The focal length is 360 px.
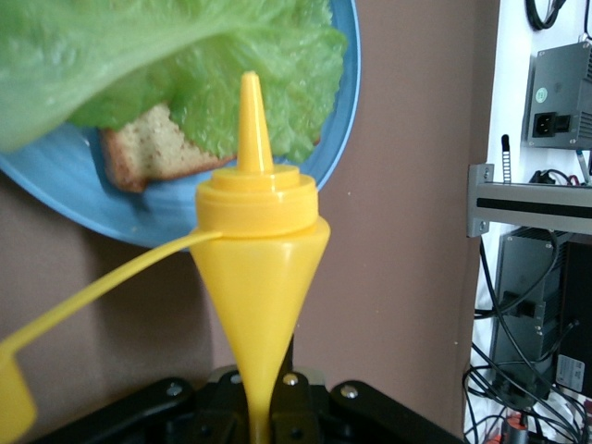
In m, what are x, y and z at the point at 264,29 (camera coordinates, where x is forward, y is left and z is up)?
(0.155, 0.015, 0.085)

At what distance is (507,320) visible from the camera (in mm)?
482

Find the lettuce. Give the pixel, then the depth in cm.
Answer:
(186, 65), 14.0 cm

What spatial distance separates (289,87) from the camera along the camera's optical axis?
177 mm

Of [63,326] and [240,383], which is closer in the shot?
[240,383]

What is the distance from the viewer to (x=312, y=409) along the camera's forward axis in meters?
0.101

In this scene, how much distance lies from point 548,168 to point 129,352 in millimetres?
632

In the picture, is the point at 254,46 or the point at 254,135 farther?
the point at 254,46

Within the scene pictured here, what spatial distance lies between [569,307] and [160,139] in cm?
56.6

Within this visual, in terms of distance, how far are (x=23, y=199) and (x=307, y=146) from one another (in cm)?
13.4

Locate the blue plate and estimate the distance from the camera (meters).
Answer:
(112, 209), 0.156 meters

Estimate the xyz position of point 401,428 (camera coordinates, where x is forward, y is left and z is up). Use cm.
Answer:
(9.3, -2.7, -5.4)

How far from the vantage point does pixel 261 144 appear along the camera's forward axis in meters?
0.104

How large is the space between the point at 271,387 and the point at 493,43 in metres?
0.434

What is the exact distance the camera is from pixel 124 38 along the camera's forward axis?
11.1 cm

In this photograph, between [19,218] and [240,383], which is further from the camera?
[19,218]

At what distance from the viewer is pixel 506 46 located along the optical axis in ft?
1.359

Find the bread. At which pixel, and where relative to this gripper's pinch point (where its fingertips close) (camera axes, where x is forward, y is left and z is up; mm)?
(153, 149), offset (-6, 53, 93)

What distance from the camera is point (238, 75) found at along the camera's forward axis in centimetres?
15.8

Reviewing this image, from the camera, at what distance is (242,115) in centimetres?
10.3
